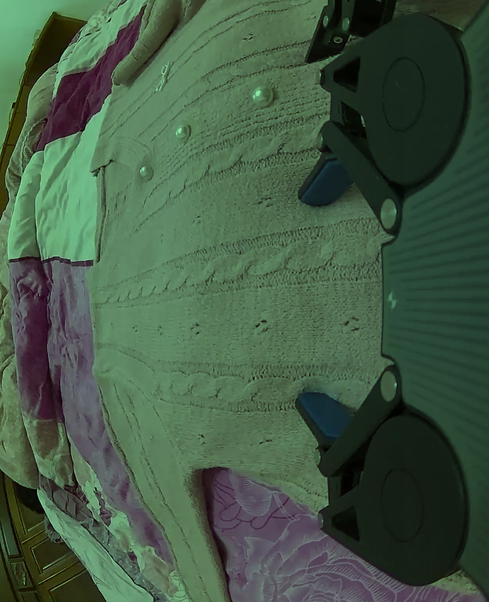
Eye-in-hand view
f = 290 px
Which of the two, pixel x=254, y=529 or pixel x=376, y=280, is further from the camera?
pixel x=254, y=529
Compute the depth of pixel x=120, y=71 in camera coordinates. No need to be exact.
0.27 m
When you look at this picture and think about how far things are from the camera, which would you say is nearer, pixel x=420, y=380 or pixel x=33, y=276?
pixel x=420, y=380
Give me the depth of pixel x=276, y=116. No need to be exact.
0.14 m
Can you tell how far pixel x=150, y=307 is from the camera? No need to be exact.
0.23 m
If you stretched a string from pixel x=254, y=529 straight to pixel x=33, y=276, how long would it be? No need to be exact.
0.69 m
